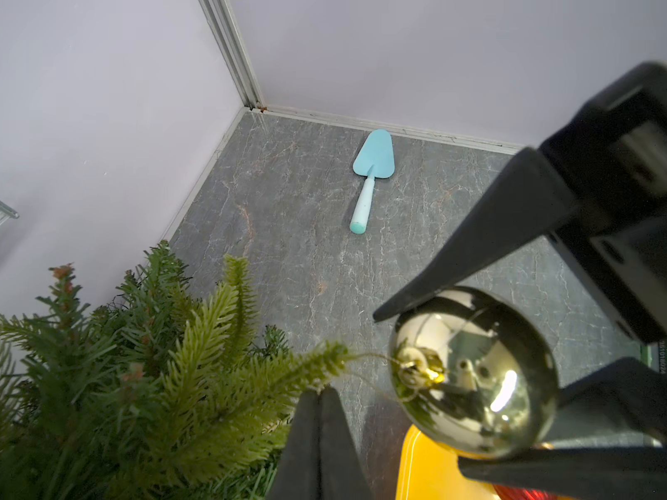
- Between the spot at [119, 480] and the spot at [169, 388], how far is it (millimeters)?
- 46 millimeters.
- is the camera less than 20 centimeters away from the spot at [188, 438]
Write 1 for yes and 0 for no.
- 1
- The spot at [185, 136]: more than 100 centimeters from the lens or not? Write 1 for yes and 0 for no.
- 0
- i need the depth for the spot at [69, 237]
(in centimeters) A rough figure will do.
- 37 centimeters.
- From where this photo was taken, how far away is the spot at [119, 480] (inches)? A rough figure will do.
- 5 inches.
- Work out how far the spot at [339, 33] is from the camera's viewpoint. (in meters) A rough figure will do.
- 0.47 meters.
